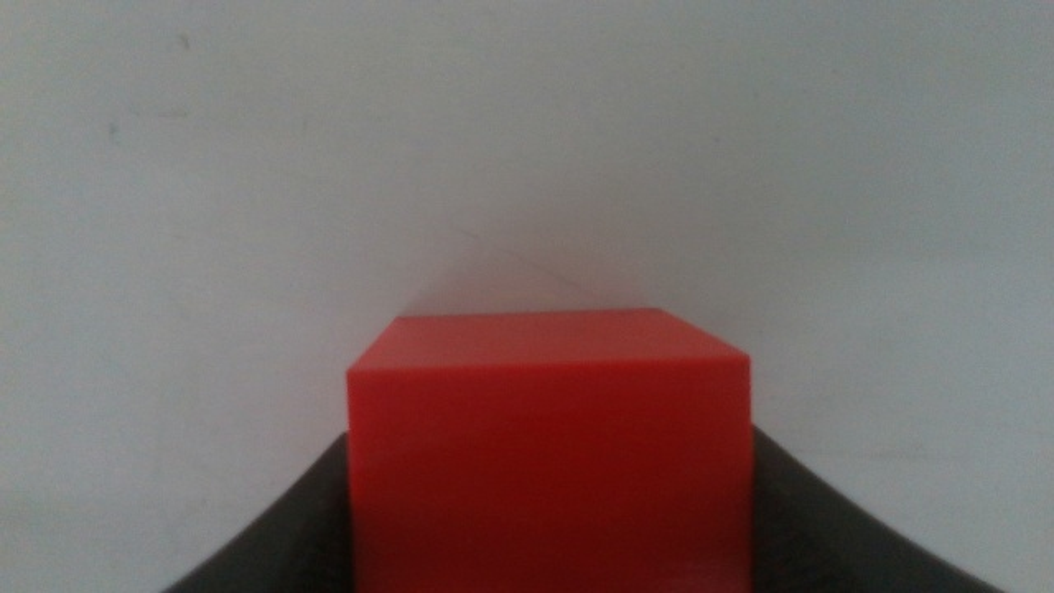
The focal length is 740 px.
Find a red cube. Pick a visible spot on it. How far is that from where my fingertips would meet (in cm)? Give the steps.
Where the fingertips would meet: pixel (551, 491), depth ~ 11.9 cm
Red cube: pixel (550, 463), depth ~ 10.1 cm
Ahead = object depth - fingertip depth = 10.1 - 11.9 = -1.8 cm
Right of the fingertips ~ -0.1 cm
Down from the fingertips ~ -0.9 cm
Straight-line distance = sqrt(ahead**2 + right**2 + down**2) = sqrt((-1.8)**2 + (-0.1)**2 + (-0.9)**2) = 2.0 cm
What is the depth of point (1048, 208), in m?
0.16
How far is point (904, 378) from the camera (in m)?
0.15
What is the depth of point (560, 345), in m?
0.12
